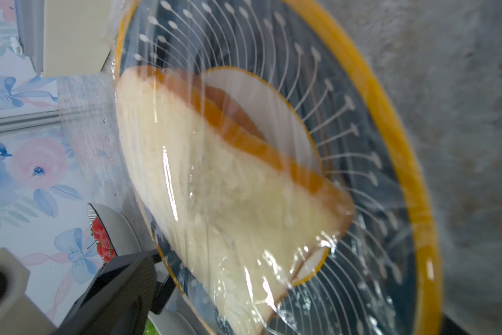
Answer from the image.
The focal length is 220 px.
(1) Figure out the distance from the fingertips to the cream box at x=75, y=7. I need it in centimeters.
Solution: 21.6
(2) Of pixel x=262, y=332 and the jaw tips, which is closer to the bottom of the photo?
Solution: pixel x=262, y=332
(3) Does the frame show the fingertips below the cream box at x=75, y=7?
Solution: yes
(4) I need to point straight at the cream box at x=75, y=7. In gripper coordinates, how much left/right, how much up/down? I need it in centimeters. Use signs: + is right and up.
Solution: [-14.4, 9.9]
